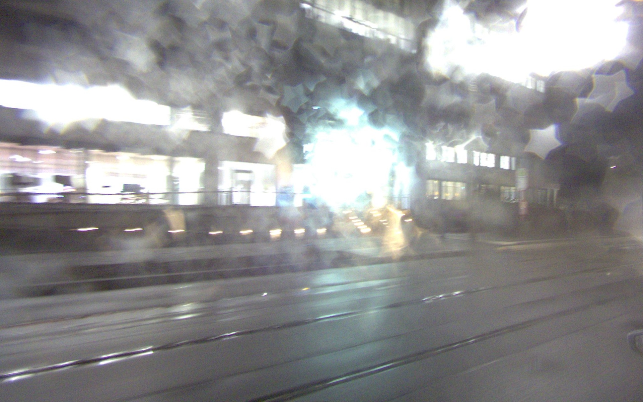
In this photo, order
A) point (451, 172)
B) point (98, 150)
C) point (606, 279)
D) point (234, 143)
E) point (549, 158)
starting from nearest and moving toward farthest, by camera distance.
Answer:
point (606, 279) < point (98, 150) < point (234, 143) < point (451, 172) < point (549, 158)

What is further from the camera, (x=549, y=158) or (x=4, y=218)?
(x=549, y=158)

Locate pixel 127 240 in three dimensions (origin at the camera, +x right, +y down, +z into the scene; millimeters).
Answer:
(-6663, 1217, 11172)

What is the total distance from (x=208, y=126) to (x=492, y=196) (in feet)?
95.5

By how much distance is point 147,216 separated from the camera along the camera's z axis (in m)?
14.7

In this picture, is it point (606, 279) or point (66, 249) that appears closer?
point (606, 279)

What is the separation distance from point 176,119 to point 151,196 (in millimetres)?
4503

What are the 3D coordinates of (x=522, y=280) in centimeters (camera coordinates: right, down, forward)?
(418, 157, 695)

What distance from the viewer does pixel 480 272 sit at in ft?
26.1

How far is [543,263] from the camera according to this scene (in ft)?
30.3

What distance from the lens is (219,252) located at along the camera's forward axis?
10.0 meters

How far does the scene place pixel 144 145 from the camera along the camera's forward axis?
18.2m

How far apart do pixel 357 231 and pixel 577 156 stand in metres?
24.7

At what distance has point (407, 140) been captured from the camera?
2815cm

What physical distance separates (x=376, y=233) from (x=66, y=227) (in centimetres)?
1265

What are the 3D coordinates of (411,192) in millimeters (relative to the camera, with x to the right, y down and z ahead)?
(7612, -943, 28593)

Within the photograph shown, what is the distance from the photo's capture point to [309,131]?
33.1ft

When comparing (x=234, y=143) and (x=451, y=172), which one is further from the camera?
(x=451, y=172)

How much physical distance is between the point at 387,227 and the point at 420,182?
12.2m

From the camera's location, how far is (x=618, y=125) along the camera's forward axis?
27.8 metres

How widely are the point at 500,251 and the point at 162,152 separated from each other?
17798 millimetres

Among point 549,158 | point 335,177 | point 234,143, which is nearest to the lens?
point 234,143

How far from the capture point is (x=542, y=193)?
3666 centimetres
